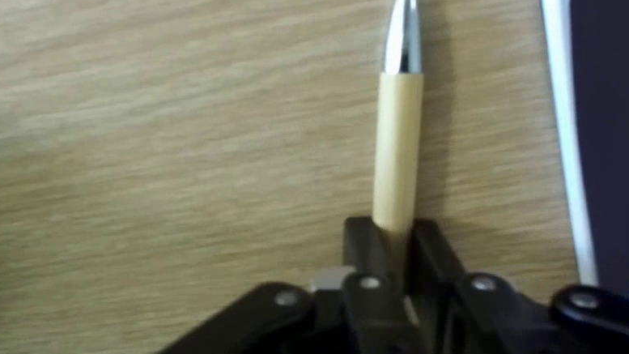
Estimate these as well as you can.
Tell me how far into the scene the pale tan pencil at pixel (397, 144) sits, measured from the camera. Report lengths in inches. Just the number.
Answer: 6.1
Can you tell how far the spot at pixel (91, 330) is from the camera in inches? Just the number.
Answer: 6.9
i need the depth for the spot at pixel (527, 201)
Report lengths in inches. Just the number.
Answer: 6.7
